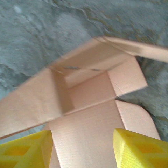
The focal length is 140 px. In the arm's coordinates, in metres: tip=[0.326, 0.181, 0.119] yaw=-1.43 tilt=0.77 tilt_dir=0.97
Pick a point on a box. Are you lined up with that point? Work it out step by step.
Box: at (88, 94)
Going straight down, the gripper lands at: (126, 114)
Offset right in the image ≈ -0.057 m
Offset up in the image ≈ 0.025 m
Image right, in the arm's axes = (cos(yaw), sin(yaw)) = (cos(-1.43), sin(-1.43)) = (0.140, -0.990)
Image up, in the arm's axes = (-sin(yaw), cos(yaw)) = (0.990, 0.140)
Move = offset right · image right + offset up · image up = -0.057 · (0.140, -0.990) + 0.025 · (0.990, 0.140) = (0.017, 0.060) m
New position = tip + move = (0.326, 0.181) + (0.017, 0.060) = (0.343, 0.241) m
Distance to move = √(0.017² + 0.060²) = 0.062 m
Lined up (within 0.02 m)? 0.062 ≥ 0.02, so no
